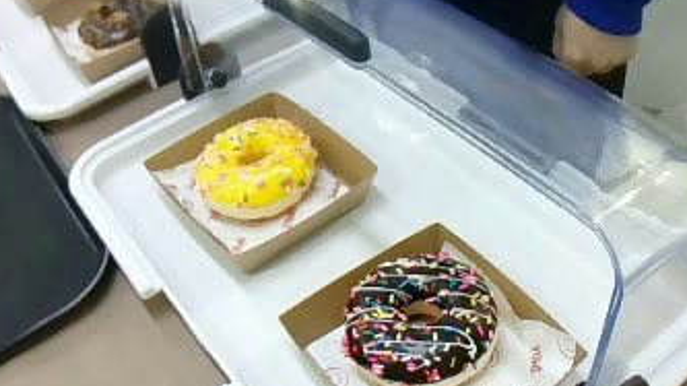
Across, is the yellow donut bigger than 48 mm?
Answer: Yes.
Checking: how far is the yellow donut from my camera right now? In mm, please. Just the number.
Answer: 554
